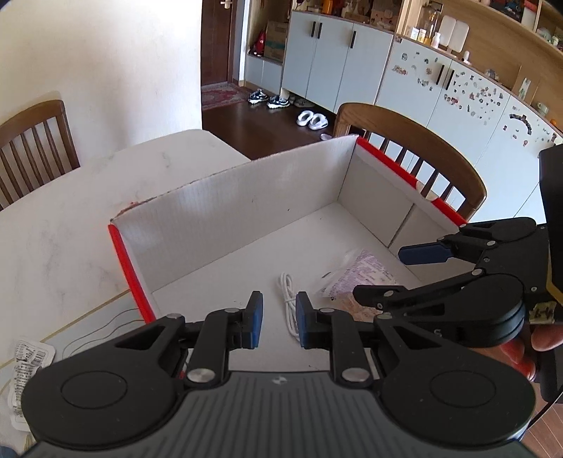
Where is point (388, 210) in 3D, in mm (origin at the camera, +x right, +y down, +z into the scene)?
(132, -29, 299)

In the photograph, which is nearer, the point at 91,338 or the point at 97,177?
the point at 91,338

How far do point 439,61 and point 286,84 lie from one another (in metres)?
1.443

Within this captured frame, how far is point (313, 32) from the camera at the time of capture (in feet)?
5.453

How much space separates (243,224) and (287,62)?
7.705ft

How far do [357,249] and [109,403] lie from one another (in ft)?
1.014

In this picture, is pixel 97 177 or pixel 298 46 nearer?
pixel 97 177

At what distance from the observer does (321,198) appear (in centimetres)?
33.8

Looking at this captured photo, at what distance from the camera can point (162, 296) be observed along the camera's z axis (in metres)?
0.247

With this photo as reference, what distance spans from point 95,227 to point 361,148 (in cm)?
35.7

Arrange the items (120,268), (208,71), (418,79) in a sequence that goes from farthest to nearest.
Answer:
(208,71)
(418,79)
(120,268)

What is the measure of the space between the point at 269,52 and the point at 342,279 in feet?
8.602

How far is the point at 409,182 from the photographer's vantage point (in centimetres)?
25.7

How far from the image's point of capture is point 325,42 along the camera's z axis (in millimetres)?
1638

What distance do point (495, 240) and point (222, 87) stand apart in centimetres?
302.6

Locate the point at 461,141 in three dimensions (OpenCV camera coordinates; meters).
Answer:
(1.130, -0.581, 1.277)

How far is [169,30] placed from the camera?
2.416ft

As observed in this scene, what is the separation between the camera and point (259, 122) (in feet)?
7.009

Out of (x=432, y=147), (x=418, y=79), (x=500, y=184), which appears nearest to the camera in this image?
(x=432, y=147)

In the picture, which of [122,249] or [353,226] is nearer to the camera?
[122,249]

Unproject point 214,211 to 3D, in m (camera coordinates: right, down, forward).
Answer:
(-0.059, -0.021, 0.235)

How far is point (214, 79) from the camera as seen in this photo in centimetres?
258.2

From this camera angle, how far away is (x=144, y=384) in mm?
51
